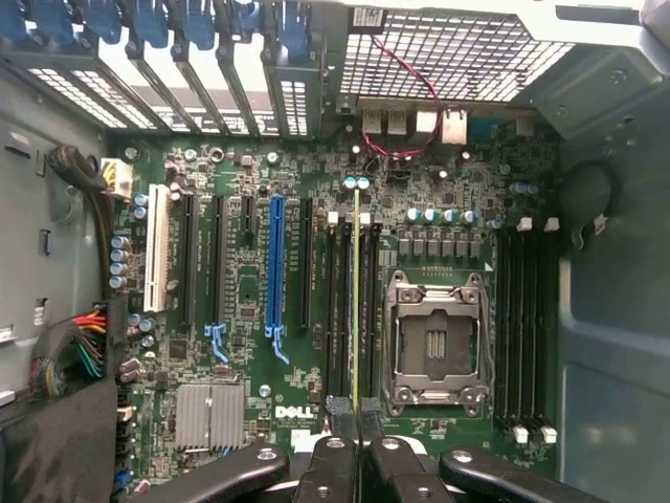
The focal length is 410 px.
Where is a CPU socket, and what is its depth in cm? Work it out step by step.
Location: (436, 345)
Endpoints: (436, 404), (438, 285)
Apparent span = √((438 - 436)² + (404 - 285)²) = 119 px
Real span ≈ 8.5 cm
Depth = focal length × real span / apparent span = 410 × 8.5 / 119 = 29.3 cm
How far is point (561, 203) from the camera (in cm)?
30.5
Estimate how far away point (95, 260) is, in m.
0.28
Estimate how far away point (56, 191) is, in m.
0.24
